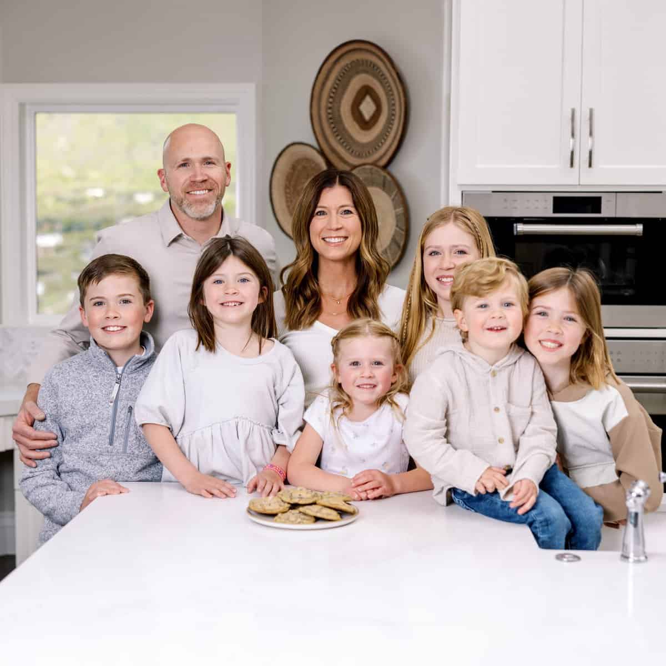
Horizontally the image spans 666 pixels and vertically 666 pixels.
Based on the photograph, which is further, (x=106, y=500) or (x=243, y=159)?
(x=243, y=159)

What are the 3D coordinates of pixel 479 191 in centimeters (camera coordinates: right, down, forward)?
(55, -53, 318)

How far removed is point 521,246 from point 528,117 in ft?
1.56

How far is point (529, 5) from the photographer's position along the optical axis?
10.1 feet

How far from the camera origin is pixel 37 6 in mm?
4242

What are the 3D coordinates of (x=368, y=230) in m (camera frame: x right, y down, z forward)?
(0.09, -0.27, 2.23)

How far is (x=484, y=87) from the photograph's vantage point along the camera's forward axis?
3.12m

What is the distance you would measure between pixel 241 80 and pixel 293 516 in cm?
318

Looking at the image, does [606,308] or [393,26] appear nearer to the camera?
[606,308]

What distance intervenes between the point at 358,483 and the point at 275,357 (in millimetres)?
407

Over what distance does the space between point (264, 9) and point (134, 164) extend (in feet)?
3.40

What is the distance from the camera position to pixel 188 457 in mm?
1995

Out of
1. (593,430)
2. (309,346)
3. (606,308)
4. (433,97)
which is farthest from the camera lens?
(433,97)

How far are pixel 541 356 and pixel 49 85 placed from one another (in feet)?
10.9

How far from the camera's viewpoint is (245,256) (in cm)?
207

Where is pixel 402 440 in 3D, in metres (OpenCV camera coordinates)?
(0.16, 0.25, 1.95)

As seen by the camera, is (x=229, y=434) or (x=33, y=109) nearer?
(x=229, y=434)

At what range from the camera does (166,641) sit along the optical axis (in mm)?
1091

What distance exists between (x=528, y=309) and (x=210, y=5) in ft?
10.2

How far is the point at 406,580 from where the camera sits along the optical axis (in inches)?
51.8

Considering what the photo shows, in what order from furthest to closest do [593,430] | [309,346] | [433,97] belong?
[433,97] → [309,346] → [593,430]

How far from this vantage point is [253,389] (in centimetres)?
202

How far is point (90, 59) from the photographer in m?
4.26
